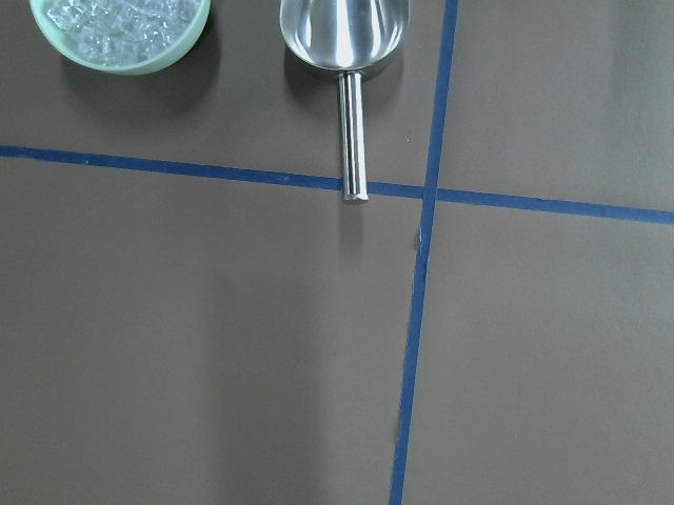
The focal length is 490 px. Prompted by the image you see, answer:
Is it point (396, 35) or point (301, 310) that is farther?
point (301, 310)

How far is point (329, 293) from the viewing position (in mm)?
396

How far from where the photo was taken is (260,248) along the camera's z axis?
400 millimetres

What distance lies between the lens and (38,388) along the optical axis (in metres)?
0.41

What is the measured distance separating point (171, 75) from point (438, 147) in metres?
0.23

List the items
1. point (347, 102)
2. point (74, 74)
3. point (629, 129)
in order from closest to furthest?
point (347, 102)
point (629, 129)
point (74, 74)

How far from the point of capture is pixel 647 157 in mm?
383

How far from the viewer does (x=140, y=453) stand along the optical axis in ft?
1.32

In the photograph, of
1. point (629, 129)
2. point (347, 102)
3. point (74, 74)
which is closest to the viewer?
point (347, 102)

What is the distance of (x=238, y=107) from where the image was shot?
0.40 m

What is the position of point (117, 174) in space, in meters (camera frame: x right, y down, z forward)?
(-0.184, -0.064, 0.406)

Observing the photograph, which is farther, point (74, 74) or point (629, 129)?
point (74, 74)

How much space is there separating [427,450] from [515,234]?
0.616 feet

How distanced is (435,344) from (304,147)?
0.628 ft

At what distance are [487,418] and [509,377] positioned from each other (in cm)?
3.7

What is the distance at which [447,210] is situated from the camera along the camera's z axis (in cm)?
39.1

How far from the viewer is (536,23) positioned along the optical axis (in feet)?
1.27

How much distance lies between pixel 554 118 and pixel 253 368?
315mm

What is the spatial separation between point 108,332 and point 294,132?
0.746 feet

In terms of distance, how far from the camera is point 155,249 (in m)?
0.40

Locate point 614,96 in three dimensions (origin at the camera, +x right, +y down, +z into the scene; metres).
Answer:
(0.219, -0.123, 0.385)

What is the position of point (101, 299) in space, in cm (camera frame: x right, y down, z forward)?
(-19.8, 4.0, 40.6)
